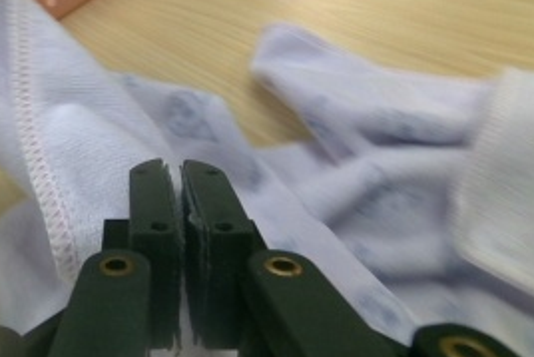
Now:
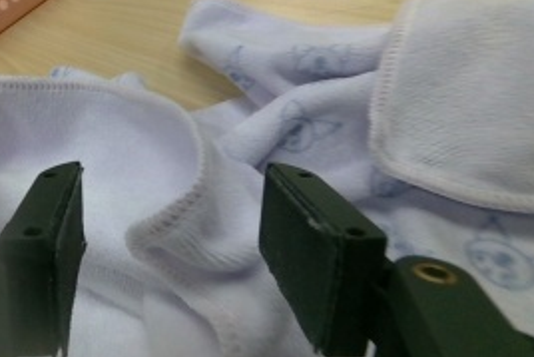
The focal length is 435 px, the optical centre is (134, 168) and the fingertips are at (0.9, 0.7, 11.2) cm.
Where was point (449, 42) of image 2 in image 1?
out of view
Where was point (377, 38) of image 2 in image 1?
[463, 110]
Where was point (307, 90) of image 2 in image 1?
[390, 158]
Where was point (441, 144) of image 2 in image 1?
[522, 236]
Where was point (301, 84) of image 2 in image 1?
[382, 147]
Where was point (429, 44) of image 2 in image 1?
[525, 134]
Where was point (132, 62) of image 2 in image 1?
[196, 79]
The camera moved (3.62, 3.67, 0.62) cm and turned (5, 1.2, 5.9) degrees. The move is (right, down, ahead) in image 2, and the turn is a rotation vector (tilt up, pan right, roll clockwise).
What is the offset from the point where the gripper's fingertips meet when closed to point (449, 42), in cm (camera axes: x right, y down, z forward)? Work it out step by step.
Match in image 1: out of view, so can't triangulate
Estimated depth ≈ 17.6 cm
Right of the camera ≈ 12.9 cm
Down from the camera ≈ -5.2 cm
Offset = (right, down, depth) - fingertips = (12.9, -5.2, 17.6) - (0.9, 0.7, 11.2) = (12.0, -5.9, 6.4) cm
Between the fingers? no
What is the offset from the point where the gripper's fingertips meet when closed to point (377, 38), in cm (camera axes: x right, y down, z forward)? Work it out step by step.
Match in image 1: (463, 110)
Lens distortion: small
With the camera's turn undone = (463, 110) rotated by (-5, -1.2, -5.9) degrees = (440, 117)
Shift in y = 117 - 38 = 79 px
Pixels from centre = 117 - 168 = -51 px
Depth = (focal length * move down - pixels from centre * move ahead) / shift = (435 * 3.67 - (-51) * 0.62) / 79 = (1596.45 - (-31.62)) / 79 = 1628.07 / 79 = 20.6 cm
Right of the camera = (x - centre x) * depth / focal length = (377 - 134) * 20.6 / 435 = 11.5 cm
Down from the camera = (y - centre y) * depth / focal length = (38 - 168) * 20.6 / 435 = -6.2 cm
Offset = (right, down, depth) - fingertips = (11.5, -6.2, 20.6) - (0.9, 0.7, 11.2) = (10.6, -6.9, 9.4) cm
Between the fingers? no
